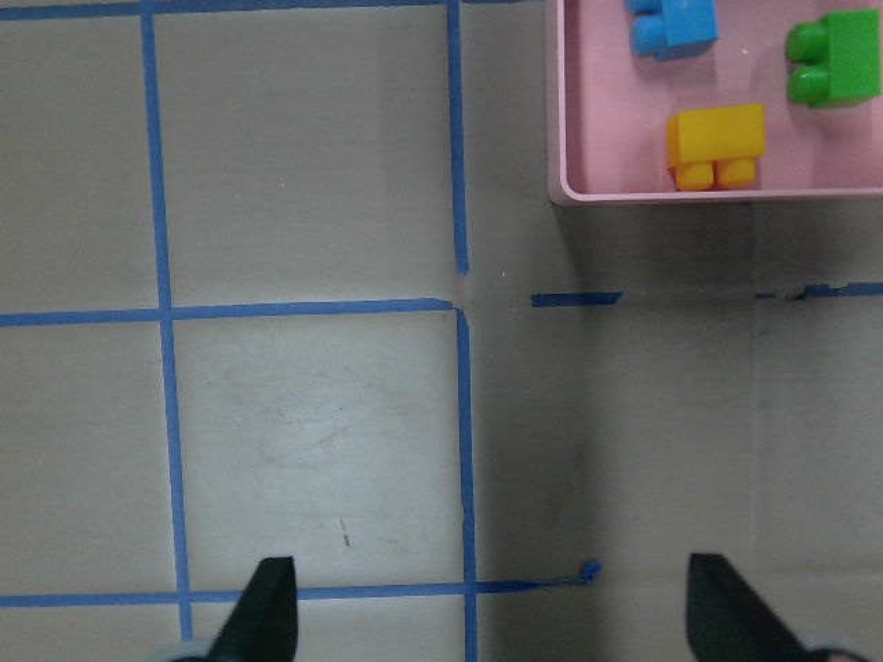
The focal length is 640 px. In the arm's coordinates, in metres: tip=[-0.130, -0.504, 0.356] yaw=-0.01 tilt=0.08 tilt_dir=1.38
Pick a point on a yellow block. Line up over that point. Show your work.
Yellow block: pixel (715, 144)
Spot straight below the gripper: (458, 388)
Gap right in the image ≈ 0.191 m
Gap up in the image ≈ 0.183 m
Image right, in the arm's axes = (cos(yaw), sin(yaw)) = (cos(-0.01), sin(-0.01)) = (1.000, -0.010)
Image up, in the arm's axes = (-sin(yaw), cos(yaw)) = (0.010, 1.000)
Move = gap right * image right + gap up * image up = 0.191 * (1.000, -0.010) + 0.183 * (0.010, 1.000) = (0.193, 0.181) m
Target = tip + move = (-0.130, -0.504) + (0.193, 0.181) = (0.063, -0.323) m
Length of the move = sqrt(0.193^2 + 0.181^2) = 0.265 m
Lined up already (within 0.02 m)? 0.265 >= 0.02, so no
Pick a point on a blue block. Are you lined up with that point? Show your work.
Blue block: pixel (669, 28)
Spot straight below the gripper: (458, 388)
Gap right in the image ≈ 0.157 m
Gap up in the image ≈ 0.268 m
Image right, in the arm's axes = (cos(yaw), sin(yaw)) = (cos(-0.01), sin(-0.01)) = (1.000, -0.010)
Image up, in the arm's axes = (-sin(yaw), cos(yaw)) = (0.010, 1.000)
Move = gap right * image right + gap up * image up = 0.157 * (1.000, -0.010) + 0.268 * (0.010, 1.000) = (0.160, 0.266) m
Target = tip + move = (-0.130, -0.504) + (0.160, 0.266) = (0.030, -0.238) m
Length of the move = sqrt(0.160^2 + 0.266^2) = 0.310 m
Lined up (within 0.02 m)? 0.310 >= 0.02, so no
